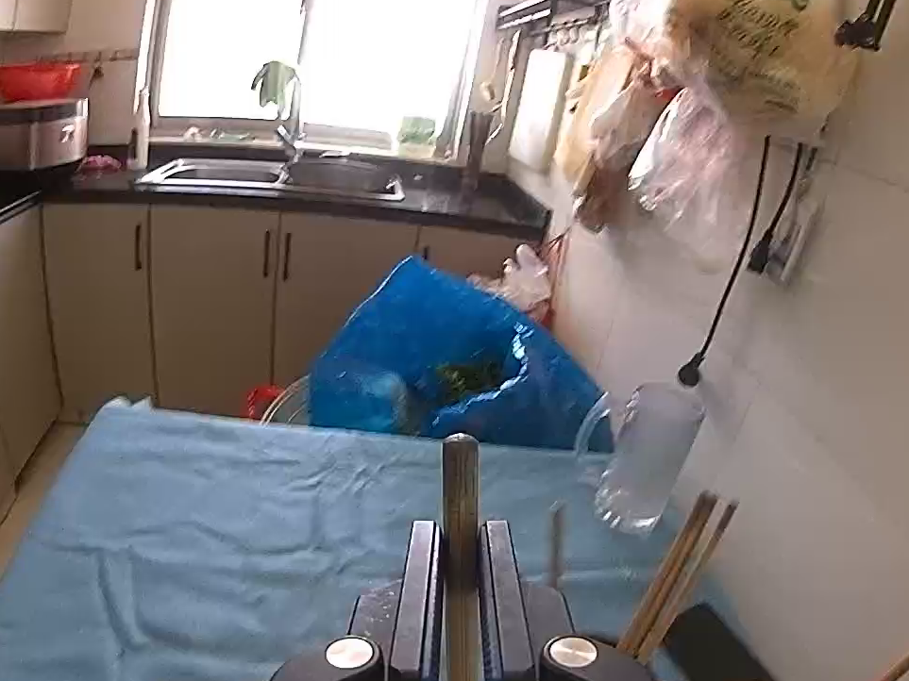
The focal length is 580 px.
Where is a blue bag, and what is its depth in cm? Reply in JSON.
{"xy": [448, 353], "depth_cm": 95.8}
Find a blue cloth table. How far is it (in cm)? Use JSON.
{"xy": [165, 532], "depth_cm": 48.1}
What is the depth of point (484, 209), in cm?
162.3
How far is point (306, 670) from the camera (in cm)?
7.5
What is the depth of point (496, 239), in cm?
155.0
